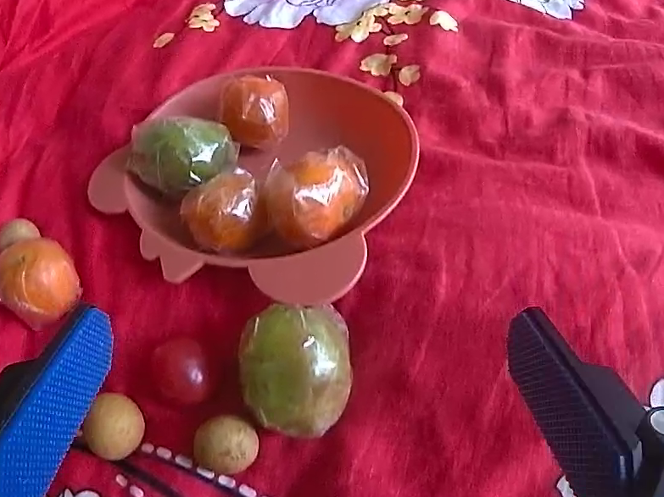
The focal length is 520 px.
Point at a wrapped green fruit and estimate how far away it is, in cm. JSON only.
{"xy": [296, 369], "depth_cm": 16.7}
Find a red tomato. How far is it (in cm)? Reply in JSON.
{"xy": [184, 369], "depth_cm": 18.5}
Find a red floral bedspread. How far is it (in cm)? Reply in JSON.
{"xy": [612, 164], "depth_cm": 23.7}
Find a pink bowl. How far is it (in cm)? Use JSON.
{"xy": [383, 130], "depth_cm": 25.8}
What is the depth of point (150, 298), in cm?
22.1
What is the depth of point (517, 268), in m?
0.197
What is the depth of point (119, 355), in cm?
20.5
